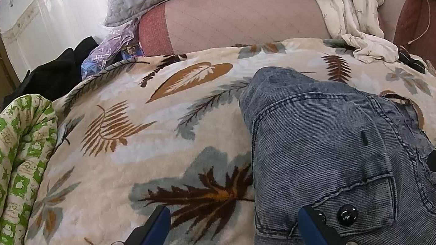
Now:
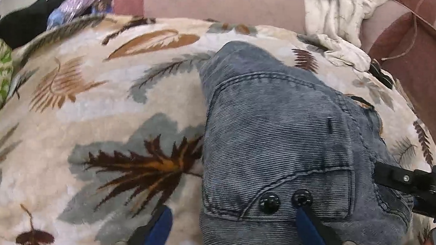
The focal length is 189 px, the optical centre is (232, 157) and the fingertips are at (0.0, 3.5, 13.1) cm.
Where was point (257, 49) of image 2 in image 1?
[285, 71]
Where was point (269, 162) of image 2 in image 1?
[311, 182]
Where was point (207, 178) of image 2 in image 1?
[258, 202]
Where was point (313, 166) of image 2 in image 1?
[354, 180]
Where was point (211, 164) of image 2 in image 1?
[260, 190]
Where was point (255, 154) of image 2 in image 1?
[298, 177]
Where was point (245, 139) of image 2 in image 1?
[287, 164]
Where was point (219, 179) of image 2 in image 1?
[267, 203]
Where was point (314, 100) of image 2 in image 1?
[346, 113]
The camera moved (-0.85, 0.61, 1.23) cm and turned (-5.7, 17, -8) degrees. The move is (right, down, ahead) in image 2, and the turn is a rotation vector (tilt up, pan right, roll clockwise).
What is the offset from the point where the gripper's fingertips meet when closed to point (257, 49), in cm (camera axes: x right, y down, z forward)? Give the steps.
Match in image 1: (285, 71)
Lens distortion: too large to triangulate
Depth: about 17.3 cm
Right of the camera: about 2.5 cm
Down from the camera: about -11.3 cm
From the fingertips = (right, down, depth) - fingertips = (2.5, -11.3, 17.3) - (0.0, 3.5, 13.1) = (2.5, -14.8, 4.2) cm
Would closing now pinch that exact spot? no
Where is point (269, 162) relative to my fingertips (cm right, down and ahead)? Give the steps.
Match in image 1: (311, 182)
Lens distortion: too large to triangulate
Depth: about 11.4 cm
Right of the camera = (x - centre x) * depth / focal length = (269 - 232) * 11.4 / 189 = 2.2 cm
Down from the camera = (y - centre y) * depth / focal length = (162 - 157) * 11.4 / 189 = 0.3 cm
From the fingertips = (right, down, depth) - fingertips = (2.2, 0.3, 11.4) - (0.0, 3.5, 13.1) = (2.2, -3.2, -1.7) cm
Would closing now pinch that exact spot? no
